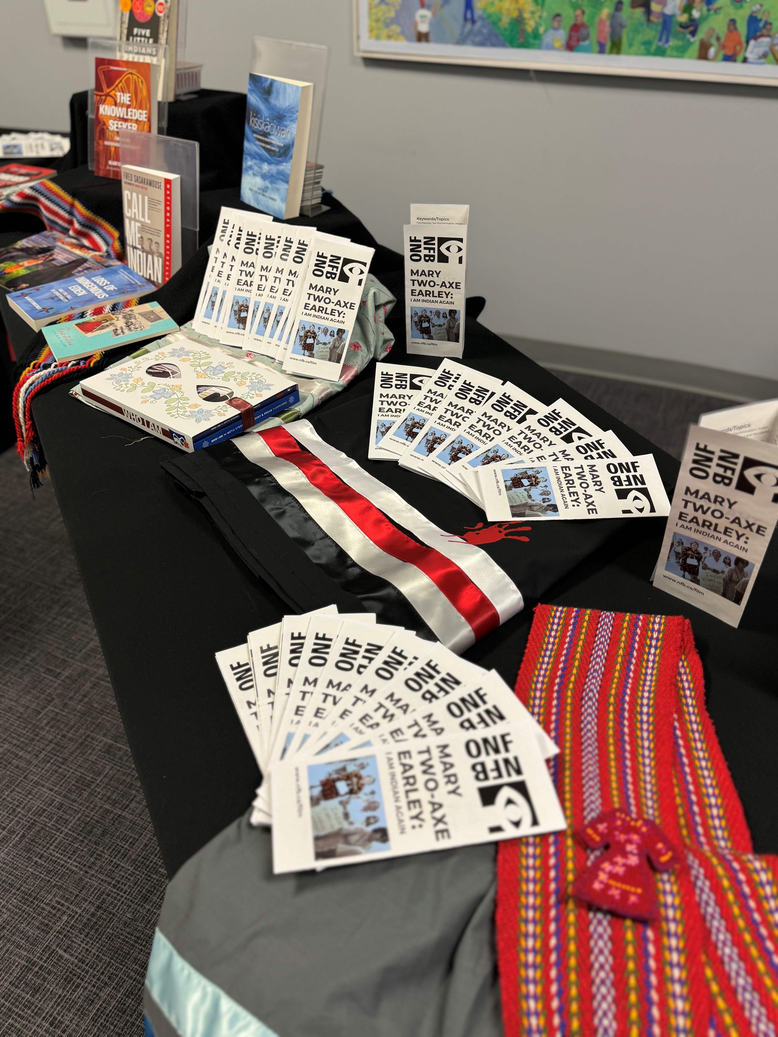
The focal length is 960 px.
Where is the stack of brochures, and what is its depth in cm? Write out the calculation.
Position in the image: (384, 742)
Edge pixels: (219, 668), (561, 811)
Size in the image = sqrt((561 - 219)^2 + (811 - 668)^2) = 371 px
Real size ≈ 27.7 cm
Depth = focal length * real size / size in the image = 960 * 27.7 / 371 = 71.7 cm
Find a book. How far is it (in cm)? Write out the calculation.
Position in the image: (190, 393)
Edge pixels: (80, 387), (298, 397)
Size in the image = sqrt((298 - 80)^2 + (397 - 387)^2) = 218 px
Real size ≈ 26.1 cm
Depth = focal length * real size / size in the image = 960 * 26.1 / 218 = 114.9 cm
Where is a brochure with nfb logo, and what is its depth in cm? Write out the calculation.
Position in the image: (412, 799)
Edge pixels: (275, 817), (549, 776)
Size in the image = sqrt((549 - 275)^2 + (817 - 776)^2) = 277 px
Real size ≈ 19.8 cm
Depth = focal length * real size / size in the image = 960 * 19.8 / 277 = 68.6 cm
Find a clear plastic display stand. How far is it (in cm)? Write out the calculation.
Position in the image: (305, 71)
Edge pixels: (286, 40), (324, 211)
Size in the image = sqrt((324 - 286)^2 + (211 - 40)^2) = 175 px
Real size ≈ 25.1 cm
Depth = focal length * real size / size in the image = 960 * 25.1 / 175 = 137.7 cm
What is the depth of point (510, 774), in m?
0.69
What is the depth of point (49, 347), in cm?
123.8
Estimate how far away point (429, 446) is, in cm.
107.4
